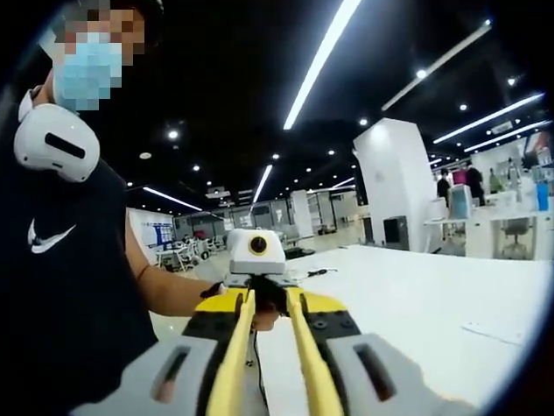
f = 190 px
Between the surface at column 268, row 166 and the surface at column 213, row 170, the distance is 1.32 m.
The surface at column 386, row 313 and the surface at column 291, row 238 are 4.76 m apart.
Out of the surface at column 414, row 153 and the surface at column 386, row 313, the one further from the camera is the surface at column 414, row 153.
